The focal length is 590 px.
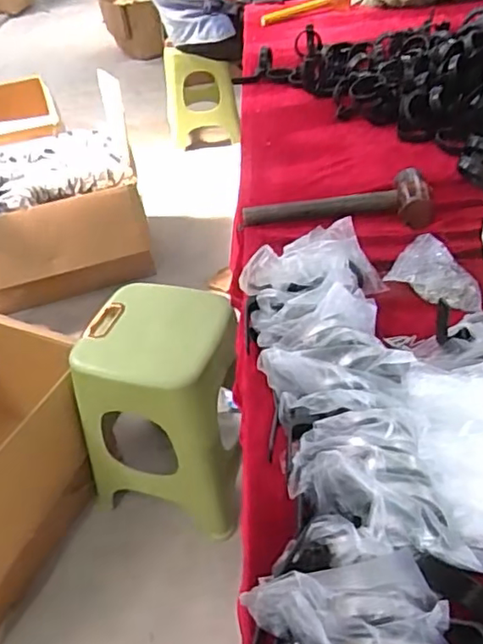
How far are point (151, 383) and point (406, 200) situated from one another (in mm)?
561

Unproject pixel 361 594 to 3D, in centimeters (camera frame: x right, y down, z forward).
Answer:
(8.4, 19.2, 42.0)

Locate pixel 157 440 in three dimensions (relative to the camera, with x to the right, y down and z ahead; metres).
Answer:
(-0.223, 0.312, 1.567)

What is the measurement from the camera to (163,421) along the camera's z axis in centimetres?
120.1

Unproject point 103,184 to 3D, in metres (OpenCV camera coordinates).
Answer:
(-0.446, -0.446, 1.901)

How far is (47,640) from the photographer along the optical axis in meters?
1.177

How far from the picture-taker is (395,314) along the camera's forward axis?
2.513 ft

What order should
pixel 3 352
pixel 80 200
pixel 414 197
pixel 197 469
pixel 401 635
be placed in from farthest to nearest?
1. pixel 80 200
2. pixel 3 352
3. pixel 197 469
4. pixel 414 197
5. pixel 401 635

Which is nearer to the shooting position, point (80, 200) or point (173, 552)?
point (173, 552)

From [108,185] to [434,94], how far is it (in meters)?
1.101

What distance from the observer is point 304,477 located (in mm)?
513

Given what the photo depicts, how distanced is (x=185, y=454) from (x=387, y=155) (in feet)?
2.412

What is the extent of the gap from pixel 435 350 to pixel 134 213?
141.2 cm

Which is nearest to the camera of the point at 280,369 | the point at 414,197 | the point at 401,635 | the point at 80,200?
the point at 401,635

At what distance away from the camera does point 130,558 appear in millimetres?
1296

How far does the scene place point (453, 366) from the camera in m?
0.654

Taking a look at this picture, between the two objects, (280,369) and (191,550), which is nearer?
(280,369)

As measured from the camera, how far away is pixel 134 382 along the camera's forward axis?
1.120m

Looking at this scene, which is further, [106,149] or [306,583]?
[106,149]

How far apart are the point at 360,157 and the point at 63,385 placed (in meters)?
0.738

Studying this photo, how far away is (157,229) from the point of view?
7.341ft

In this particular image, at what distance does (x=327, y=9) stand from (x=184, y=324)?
1.383 m

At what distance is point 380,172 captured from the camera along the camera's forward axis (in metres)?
1.095
